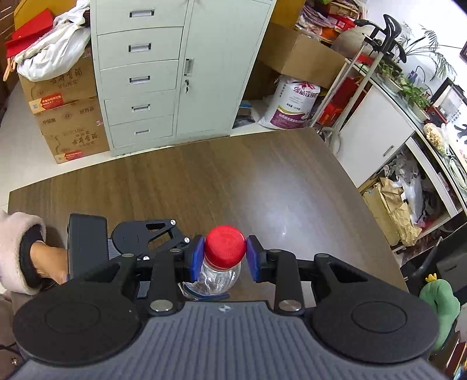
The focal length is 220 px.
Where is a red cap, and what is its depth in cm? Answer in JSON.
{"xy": [224, 244], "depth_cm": 14.1}
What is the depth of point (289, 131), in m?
0.549
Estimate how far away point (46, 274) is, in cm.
19.6
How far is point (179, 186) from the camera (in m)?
0.386
